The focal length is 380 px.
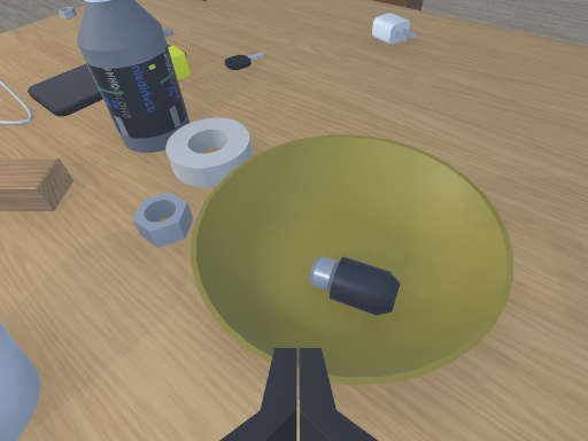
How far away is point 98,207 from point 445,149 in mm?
275

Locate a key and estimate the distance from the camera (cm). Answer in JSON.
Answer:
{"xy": [241, 61], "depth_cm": 42.4}

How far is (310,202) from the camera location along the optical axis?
26.5 centimetres

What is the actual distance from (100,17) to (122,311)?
7.72 inches

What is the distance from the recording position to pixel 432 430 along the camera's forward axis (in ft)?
0.563

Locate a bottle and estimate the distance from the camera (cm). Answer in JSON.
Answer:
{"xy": [132, 72], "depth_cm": 27.2}

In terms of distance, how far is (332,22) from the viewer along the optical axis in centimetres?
49.6

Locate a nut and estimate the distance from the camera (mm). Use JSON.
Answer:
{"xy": [160, 211], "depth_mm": 265}

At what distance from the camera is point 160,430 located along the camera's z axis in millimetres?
177

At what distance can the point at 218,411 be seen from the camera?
0.181m

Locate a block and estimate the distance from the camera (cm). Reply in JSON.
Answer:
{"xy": [32, 184], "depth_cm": 26.4}

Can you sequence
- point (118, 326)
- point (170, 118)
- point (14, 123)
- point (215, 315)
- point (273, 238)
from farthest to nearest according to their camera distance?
point (14, 123) > point (170, 118) > point (273, 238) > point (118, 326) > point (215, 315)

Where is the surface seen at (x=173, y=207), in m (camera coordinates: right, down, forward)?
(-0.084, -0.009, 0.261)

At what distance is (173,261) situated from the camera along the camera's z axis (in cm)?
24.4

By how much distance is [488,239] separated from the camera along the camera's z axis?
20.9 centimetres

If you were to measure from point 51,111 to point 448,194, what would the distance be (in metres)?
0.376

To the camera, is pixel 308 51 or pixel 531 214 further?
pixel 308 51

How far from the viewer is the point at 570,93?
0.354 m

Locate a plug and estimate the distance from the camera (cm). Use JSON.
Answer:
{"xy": [356, 284], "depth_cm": 19.3}

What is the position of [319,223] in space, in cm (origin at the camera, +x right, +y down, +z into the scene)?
(1.8, 0.2, 25.4)

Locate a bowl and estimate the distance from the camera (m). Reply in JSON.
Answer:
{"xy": [363, 222], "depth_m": 0.253}

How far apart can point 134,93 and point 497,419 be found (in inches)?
12.02

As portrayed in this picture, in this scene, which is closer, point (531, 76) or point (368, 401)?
point (368, 401)
